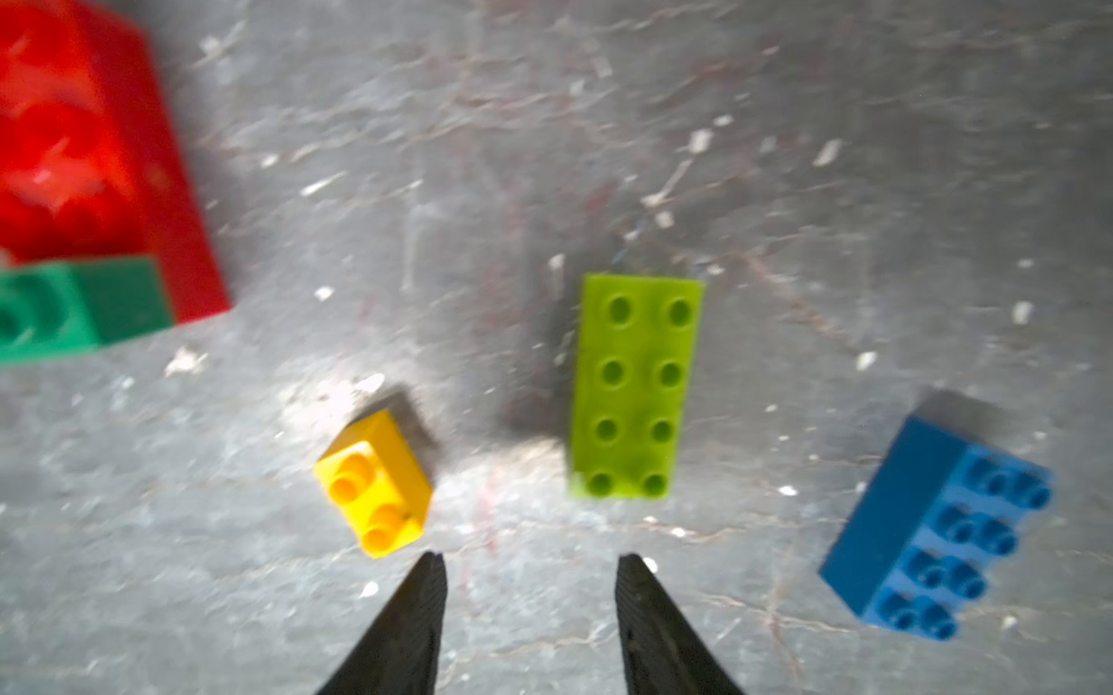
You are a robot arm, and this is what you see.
Along its longest axis, the lime-green brick at pixel (639,314) measures 0.060 meters.
Width-wise, the lime-green brick at pixel (639,314) comes in at 0.031 meters.
